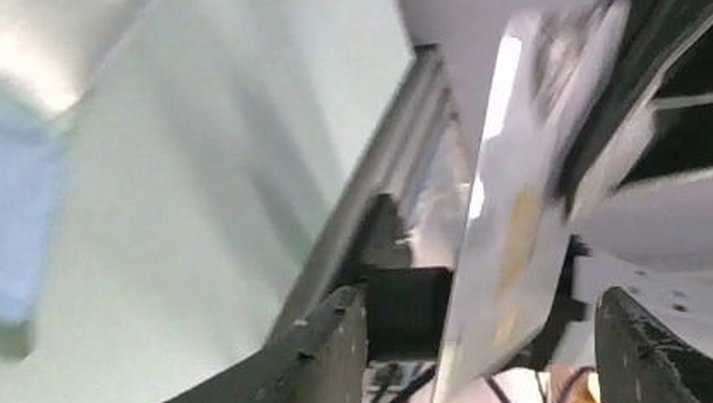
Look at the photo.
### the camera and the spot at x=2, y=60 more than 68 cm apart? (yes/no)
No.

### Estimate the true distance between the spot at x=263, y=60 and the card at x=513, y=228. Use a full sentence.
From the spot at x=263, y=60 to the card at x=513, y=228 it is 31.1 cm.

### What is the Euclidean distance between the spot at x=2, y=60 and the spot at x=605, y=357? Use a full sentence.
The straight-line distance between the spot at x=2, y=60 and the spot at x=605, y=357 is 24.1 cm.

